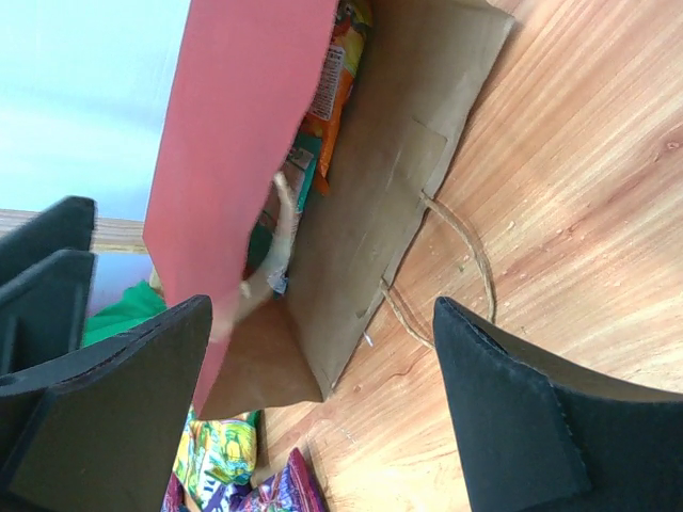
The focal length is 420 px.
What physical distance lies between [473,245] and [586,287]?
0.227ft

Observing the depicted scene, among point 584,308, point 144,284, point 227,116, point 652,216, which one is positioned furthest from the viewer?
point 144,284

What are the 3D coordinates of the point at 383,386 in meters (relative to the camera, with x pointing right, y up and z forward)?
(0.034, -0.102, 0.316)

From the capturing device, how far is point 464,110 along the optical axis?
26.0 centimetres

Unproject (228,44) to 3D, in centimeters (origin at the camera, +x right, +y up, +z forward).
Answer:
(-7.4, 14.1, 27.9)

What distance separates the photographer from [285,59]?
0.22m

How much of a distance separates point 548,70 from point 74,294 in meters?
0.26

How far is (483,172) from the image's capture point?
0.834 ft

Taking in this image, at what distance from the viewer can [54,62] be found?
477mm

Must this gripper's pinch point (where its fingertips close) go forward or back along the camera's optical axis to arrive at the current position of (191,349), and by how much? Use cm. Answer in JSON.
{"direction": "back", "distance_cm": 1.9}

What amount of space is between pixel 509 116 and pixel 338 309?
0.671ft

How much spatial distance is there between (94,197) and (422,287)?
571mm

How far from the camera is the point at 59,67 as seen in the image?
1.583 ft

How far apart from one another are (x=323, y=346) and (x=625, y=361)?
24.4cm

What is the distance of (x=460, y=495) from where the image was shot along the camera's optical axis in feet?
0.84

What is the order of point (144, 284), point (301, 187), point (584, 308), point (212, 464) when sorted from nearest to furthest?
point (584, 308) → point (301, 187) → point (212, 464) → point (144, 284)

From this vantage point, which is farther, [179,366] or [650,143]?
[650,143]

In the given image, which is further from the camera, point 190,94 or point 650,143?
point 190,94

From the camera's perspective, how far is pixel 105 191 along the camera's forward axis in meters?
0.64

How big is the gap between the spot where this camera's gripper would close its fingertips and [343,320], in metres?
0.21

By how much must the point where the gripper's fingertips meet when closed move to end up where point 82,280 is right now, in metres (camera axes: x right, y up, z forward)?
(-0.097, 0.009, 0.018)

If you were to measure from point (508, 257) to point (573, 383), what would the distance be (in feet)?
0.57

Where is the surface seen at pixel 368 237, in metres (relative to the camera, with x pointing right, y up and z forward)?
(0.024, 0.013, 0.336)

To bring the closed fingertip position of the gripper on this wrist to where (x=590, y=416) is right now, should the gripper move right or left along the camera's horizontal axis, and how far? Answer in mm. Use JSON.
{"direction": "right", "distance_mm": 42}

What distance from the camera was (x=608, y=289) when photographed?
195 mm

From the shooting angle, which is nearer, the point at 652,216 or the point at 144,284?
the point at 652,216

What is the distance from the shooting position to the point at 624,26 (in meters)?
0.20
